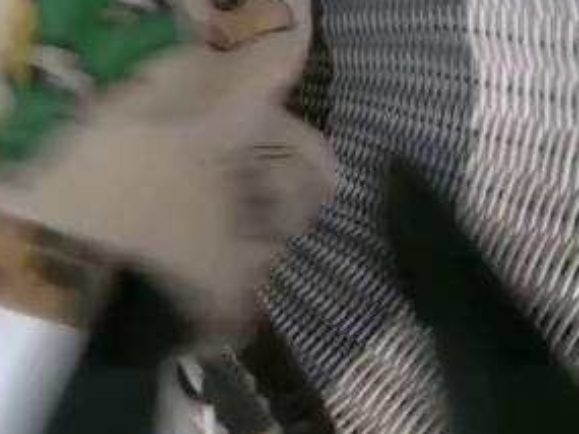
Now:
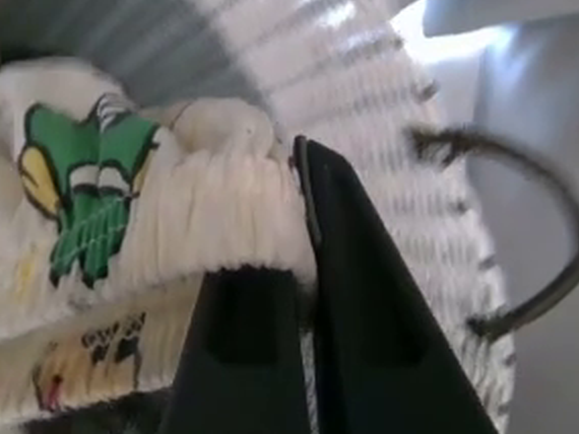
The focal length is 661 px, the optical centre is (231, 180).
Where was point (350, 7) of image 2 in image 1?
out of view
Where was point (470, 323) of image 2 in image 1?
out of view
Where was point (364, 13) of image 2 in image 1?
out of view
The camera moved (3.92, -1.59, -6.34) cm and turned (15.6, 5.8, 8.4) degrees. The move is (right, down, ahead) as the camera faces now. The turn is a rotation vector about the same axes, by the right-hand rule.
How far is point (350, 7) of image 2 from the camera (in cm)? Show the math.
Match in image 1: out of view, so can't triangulate
Depth by eye ≈ 38.9 cm
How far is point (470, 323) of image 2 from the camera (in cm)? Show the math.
Match in image 1: out of view, so can't triangulate
Depth by eye ≈ 43.3 cm
